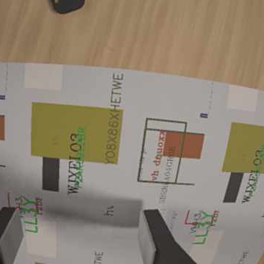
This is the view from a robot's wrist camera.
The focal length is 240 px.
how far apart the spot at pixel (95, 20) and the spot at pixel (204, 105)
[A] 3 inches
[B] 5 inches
A
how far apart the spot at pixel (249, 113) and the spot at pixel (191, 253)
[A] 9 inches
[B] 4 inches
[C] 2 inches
B
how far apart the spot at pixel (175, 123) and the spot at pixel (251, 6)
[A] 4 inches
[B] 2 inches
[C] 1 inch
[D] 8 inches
A
